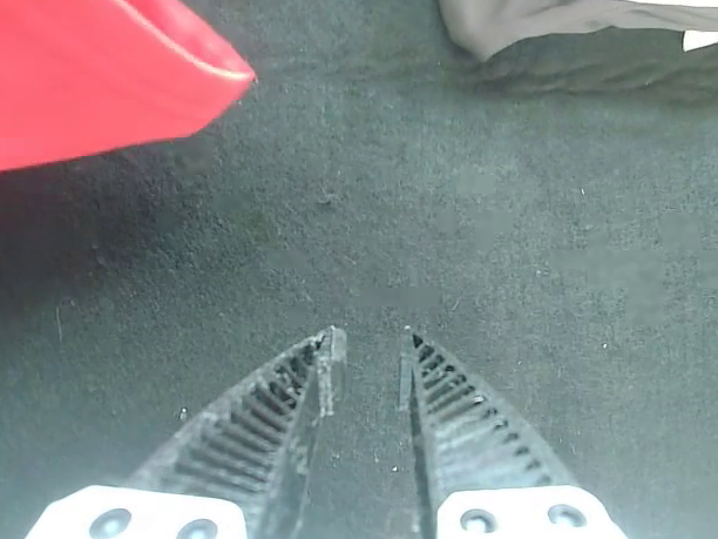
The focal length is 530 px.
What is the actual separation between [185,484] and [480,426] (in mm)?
52

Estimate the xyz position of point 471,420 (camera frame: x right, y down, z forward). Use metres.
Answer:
(0.021, 0.028, 0.100)

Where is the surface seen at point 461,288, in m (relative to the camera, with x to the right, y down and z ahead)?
(0.041, 0.008, 0.213)

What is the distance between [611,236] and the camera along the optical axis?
0.215m

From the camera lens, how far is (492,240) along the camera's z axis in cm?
21.3

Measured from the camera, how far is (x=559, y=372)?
21.4 centimetres

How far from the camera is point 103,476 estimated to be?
0.210 metres

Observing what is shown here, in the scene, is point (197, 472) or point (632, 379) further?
point (632, 379)

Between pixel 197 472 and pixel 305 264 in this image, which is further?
pixel 305 264

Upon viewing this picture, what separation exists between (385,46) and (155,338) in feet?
0.484

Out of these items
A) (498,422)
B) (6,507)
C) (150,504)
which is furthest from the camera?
(6,507)

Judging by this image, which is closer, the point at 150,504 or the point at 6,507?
the point at 150,504

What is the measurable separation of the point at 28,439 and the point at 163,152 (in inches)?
4.90

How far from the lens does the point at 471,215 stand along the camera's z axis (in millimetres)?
213

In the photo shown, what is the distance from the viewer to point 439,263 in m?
0.213

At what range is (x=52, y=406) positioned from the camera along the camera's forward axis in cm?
21.0

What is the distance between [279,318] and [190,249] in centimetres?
4.5

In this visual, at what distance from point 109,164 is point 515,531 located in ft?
0.647

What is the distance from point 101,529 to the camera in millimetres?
73

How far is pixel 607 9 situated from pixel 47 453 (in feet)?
0.871

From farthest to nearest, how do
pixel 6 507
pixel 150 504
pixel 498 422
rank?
1. pixel 6 507
2. pixel 498 422
3. pixel 150 504

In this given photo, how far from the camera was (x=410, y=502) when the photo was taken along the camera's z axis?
21.3 centimetres

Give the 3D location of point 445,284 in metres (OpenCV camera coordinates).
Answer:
(0.034, 0.006, 0.213)
